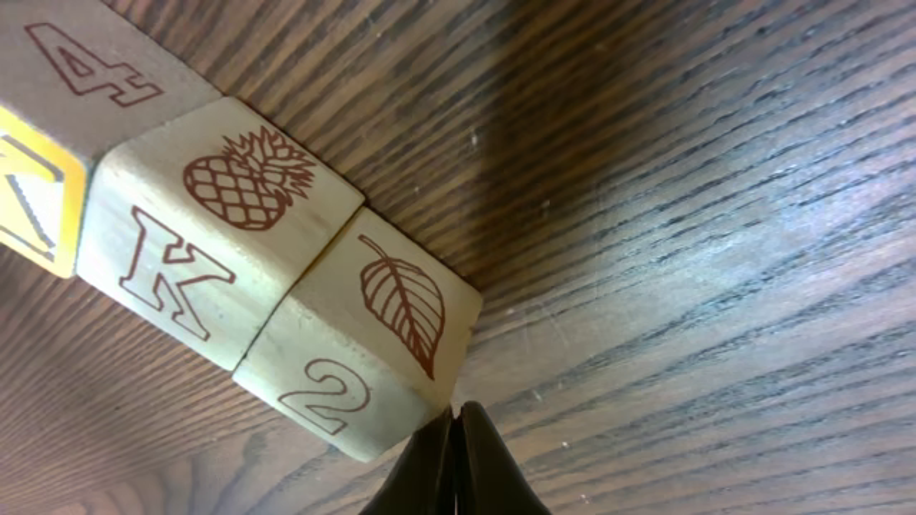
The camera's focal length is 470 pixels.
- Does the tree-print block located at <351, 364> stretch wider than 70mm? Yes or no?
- no
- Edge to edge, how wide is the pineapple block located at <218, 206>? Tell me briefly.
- 30mm, roughly.
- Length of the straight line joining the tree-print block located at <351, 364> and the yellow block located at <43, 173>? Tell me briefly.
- 51mm
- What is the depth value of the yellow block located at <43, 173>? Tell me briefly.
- I'd estimate 64mm.
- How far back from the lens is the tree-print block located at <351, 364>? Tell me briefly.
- It's roughly 72mm from the lens.
